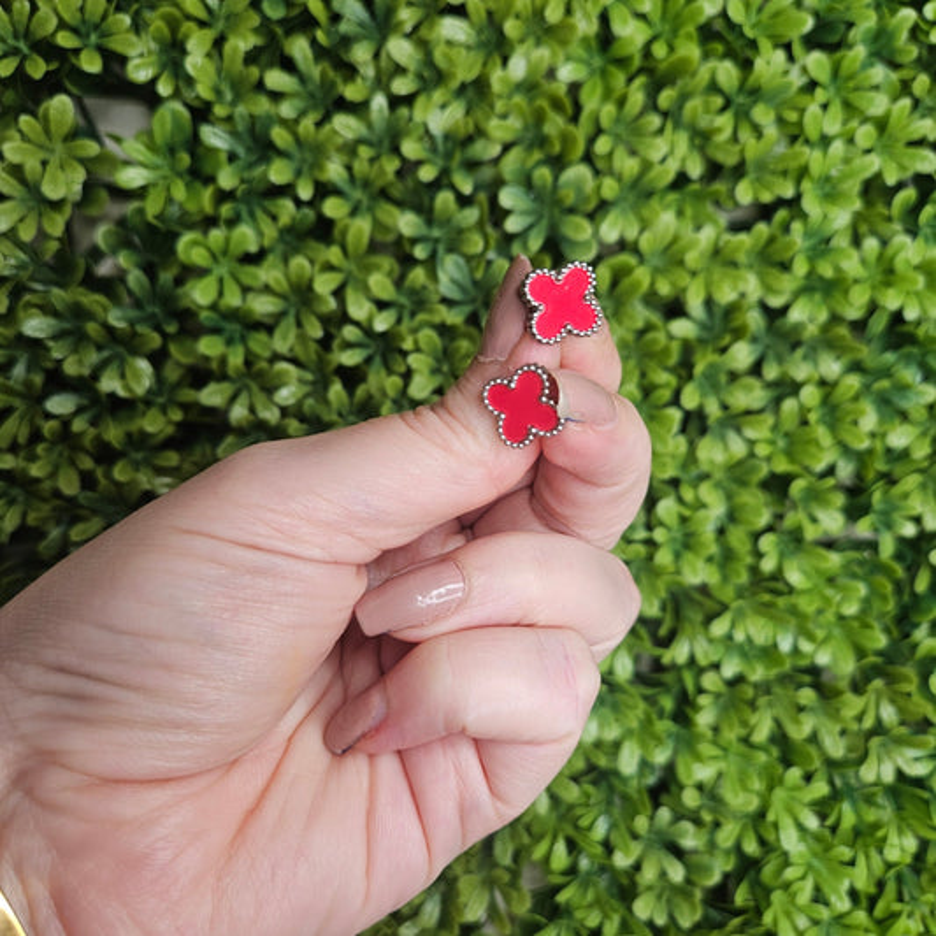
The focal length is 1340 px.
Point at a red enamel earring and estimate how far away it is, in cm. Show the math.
Position in the image: (524, 404)
Edge pixels: (520, 446), (527, 364)
Size in pixels = sqrt((527 - 520)^2 + (446 - 364)^2) = 82 px
Physical size ≈ 1.1 cm
Depth = focal length * physical size / size in pixels = 1340 * 1.1 / 82 = 18.0 cm
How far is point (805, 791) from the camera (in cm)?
25.6
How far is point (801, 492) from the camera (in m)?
0.25
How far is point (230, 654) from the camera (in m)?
0.19
